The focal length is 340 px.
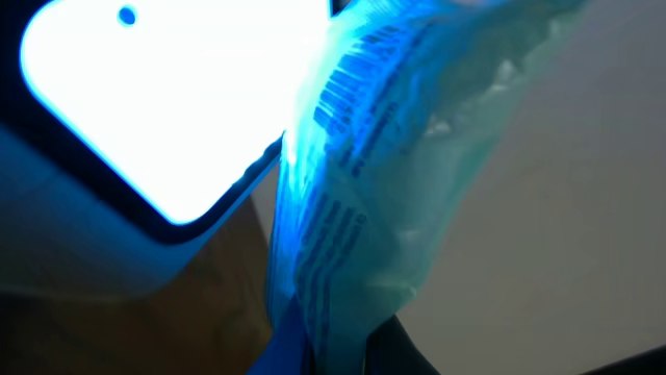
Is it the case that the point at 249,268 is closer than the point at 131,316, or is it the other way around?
the point at 131,316

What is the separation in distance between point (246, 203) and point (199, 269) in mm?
68

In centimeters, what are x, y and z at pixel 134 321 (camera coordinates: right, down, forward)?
(-10.7, 7.4, 18.3)

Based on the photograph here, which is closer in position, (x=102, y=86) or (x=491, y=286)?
(x=102, y=86)

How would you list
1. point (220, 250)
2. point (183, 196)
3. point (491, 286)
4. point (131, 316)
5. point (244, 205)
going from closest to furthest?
point (183, 196)
point (131, 316)
point (220, 250)
point (244, 205)
point (491, 286)

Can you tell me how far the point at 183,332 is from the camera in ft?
0.770

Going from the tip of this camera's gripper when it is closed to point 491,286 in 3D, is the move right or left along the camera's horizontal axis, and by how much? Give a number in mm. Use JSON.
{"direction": "right", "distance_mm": 149}

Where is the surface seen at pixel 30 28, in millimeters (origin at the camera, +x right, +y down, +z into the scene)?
(-44, -23, 49)

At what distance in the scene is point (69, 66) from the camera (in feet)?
0.180

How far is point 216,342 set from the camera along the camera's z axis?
28.9 centimetres

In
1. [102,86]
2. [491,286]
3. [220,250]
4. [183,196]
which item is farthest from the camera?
[491,286]

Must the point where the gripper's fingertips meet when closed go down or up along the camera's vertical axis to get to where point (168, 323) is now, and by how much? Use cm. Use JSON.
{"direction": "down", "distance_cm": 5.3}

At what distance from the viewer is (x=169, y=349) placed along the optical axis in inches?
8.70

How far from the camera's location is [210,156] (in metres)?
0.095

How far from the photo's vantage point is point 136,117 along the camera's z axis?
70mm

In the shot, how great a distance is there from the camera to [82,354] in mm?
154

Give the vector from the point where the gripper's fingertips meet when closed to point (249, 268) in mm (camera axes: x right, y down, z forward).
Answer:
(-77, 44, 227)

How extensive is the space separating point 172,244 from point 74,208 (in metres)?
0.029

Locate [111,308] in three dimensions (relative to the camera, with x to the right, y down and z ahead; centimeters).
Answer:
(-10.7, 6.0, 16.4)

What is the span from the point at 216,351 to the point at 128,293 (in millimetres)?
237

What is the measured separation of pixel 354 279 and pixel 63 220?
59mm

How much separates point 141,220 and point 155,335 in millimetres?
160

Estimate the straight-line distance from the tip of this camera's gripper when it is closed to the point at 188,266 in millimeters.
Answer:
156

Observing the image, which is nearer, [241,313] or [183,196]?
[183,196]

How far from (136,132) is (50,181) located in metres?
0.018

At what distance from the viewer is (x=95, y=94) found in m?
0.060

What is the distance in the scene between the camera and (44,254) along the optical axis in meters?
0.071
